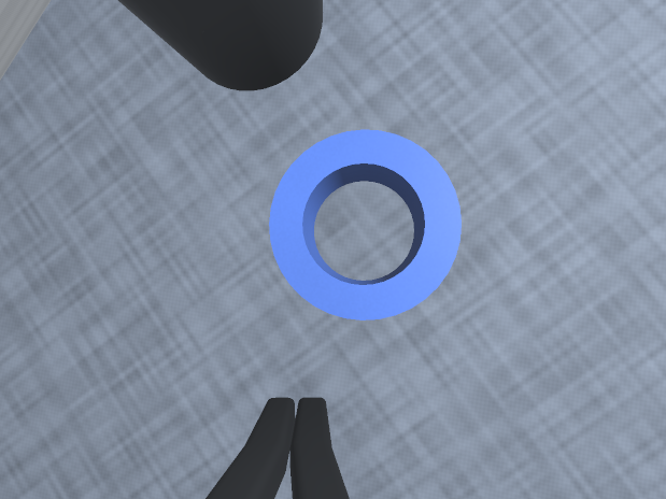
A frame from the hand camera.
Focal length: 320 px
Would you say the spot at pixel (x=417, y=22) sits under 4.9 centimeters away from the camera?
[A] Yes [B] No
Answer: B
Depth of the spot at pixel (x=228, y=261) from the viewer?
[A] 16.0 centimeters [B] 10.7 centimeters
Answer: B
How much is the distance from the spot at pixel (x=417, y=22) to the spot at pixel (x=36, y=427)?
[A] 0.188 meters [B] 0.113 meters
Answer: A
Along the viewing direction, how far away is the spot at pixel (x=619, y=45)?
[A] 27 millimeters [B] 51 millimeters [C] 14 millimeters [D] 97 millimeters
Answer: D
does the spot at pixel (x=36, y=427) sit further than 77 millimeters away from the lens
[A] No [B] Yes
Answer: B
